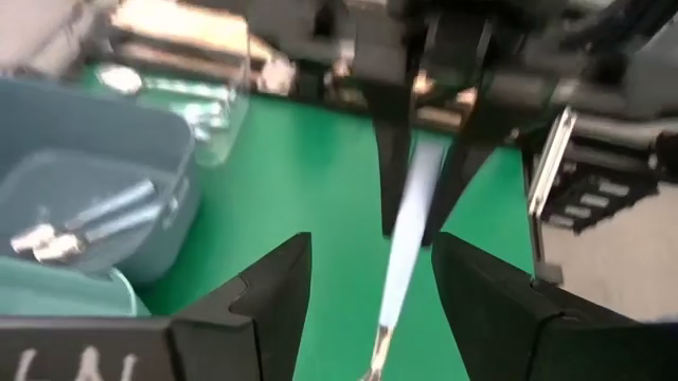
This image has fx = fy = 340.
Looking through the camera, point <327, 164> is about 502 mm away.
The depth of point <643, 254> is 1448 mm.
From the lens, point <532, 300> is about 64 mm away.
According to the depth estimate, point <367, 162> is 512 mm from the camera.
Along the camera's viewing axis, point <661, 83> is 116 mm out.
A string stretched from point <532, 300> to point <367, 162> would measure 454 mm.
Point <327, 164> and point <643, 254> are 1643 mm apart.
